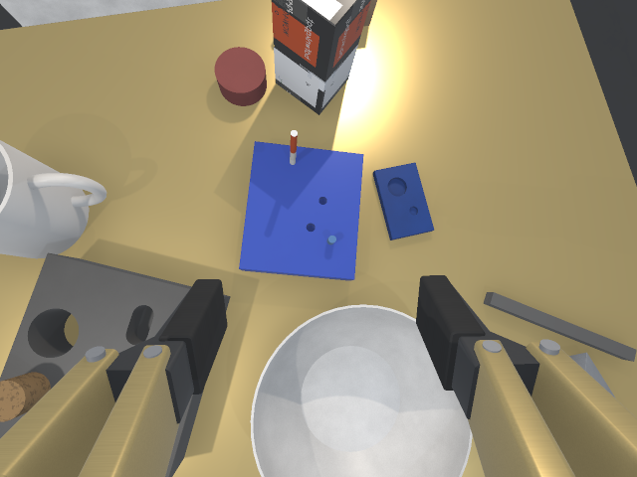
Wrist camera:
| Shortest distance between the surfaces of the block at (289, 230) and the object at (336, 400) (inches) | 1.3in |
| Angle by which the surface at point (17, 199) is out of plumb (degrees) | 0 degrees |
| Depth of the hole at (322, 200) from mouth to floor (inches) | 0.3in |
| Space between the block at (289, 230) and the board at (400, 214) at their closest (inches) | 0.6in |
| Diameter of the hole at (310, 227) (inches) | 0.3in |
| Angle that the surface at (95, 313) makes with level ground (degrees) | 0 degrees |
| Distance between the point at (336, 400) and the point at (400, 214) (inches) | 7.5in |
